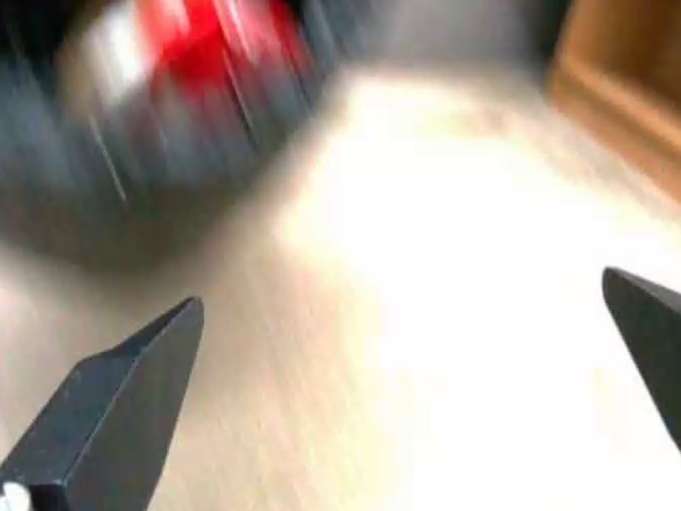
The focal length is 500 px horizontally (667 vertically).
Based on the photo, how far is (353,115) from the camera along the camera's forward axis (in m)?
0.804

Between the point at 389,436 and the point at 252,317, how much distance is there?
0.145 metres

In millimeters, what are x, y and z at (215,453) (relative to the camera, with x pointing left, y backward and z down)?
(84, -346, 100)

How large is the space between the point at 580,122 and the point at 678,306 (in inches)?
38.89

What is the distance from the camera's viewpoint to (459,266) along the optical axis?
563 millimetres

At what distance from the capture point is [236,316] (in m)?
0.445

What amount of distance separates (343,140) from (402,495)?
0.468 metres

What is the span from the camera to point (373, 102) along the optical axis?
2.817ft

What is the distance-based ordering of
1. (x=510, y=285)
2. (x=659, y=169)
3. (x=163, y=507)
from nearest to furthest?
(x=163, y=507) → (x=510, y=285) → (x=659, y=169)

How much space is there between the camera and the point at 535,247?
625 millimetres

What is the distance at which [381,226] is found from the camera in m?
0.594

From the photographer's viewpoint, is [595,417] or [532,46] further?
[532,46]

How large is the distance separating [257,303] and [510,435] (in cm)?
23.3

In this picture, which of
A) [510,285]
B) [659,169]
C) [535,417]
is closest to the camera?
[535,417]

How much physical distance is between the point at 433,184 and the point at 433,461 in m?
0.380

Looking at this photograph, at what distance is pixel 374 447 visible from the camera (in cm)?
37.2

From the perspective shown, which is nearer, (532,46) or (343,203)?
(343,203)

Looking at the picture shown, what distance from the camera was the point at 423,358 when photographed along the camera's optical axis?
448 millimetres

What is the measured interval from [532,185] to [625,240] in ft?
0.470

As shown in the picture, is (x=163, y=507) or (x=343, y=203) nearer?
(x=163, y=507)

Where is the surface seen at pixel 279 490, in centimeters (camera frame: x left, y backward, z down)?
(3.9, -33.6, 11.6)

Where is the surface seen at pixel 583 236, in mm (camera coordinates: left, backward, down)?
(-332, -668, -20)

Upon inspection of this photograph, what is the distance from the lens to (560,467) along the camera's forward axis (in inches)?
15.22
